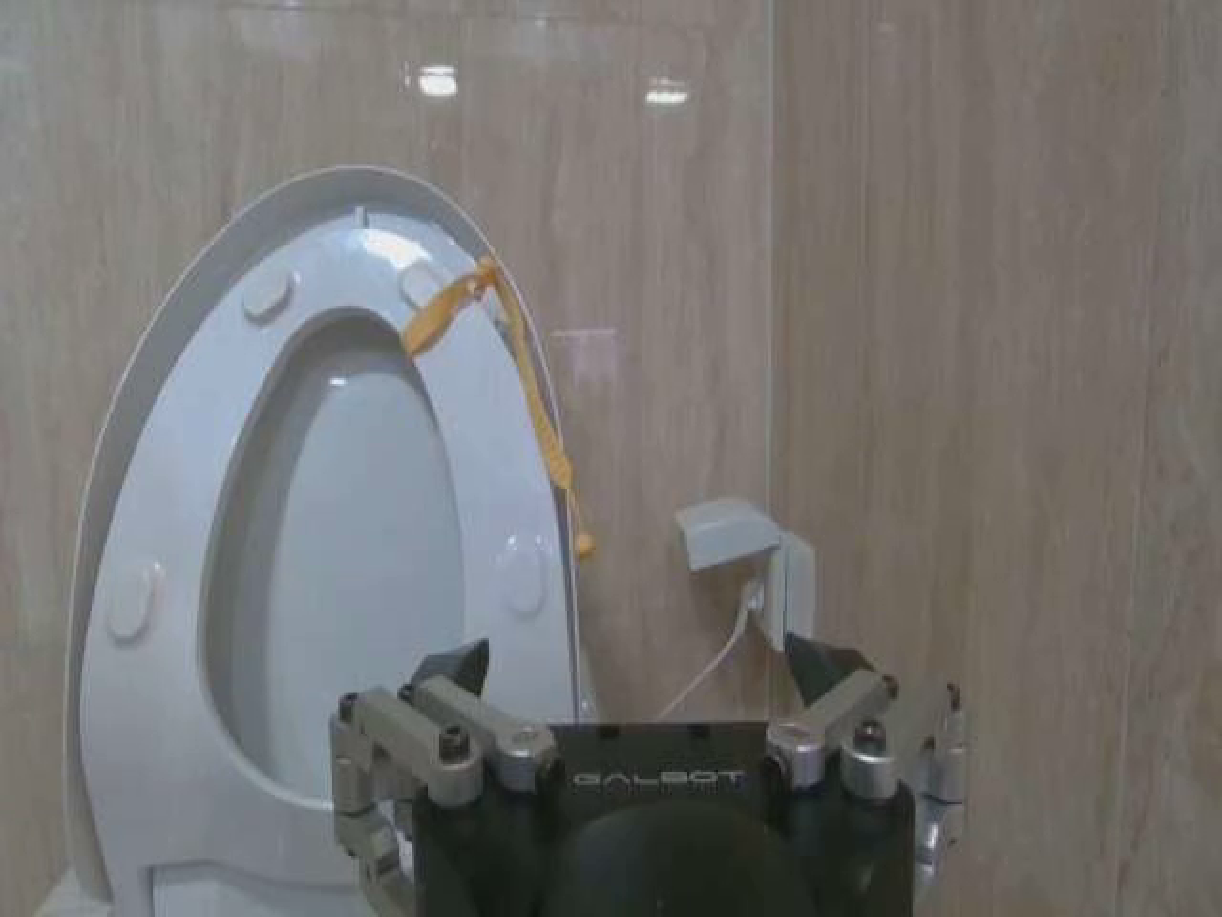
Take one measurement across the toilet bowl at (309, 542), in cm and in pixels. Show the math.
Real span ≈ 38.7 cm
Edges: (79, 542), (568, 542)
Span in the image = 568 - 79 = 489 px
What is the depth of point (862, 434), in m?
0.618
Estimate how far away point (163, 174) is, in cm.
75.3
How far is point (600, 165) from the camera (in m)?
0.825
